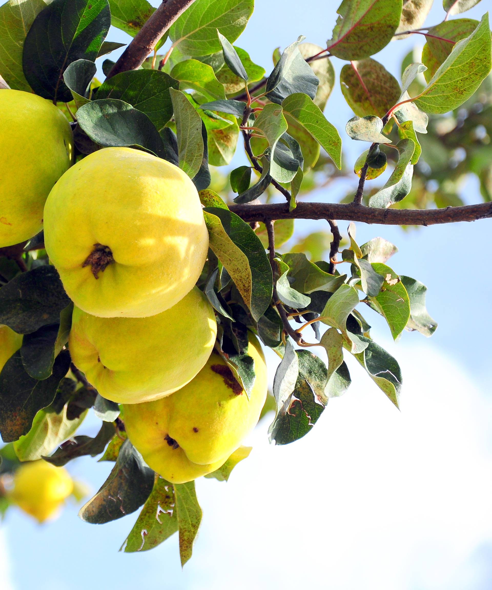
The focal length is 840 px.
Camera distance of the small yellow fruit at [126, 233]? Approx. 37.7 cm
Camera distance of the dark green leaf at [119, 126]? Approx. 42.7 cm
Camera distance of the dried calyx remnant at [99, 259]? Approx. 39.0 cm
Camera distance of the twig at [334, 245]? Approx. 52.6 cm
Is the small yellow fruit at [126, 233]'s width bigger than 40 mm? Yes
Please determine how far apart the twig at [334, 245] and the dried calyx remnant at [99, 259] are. Approx. 18.5 cm
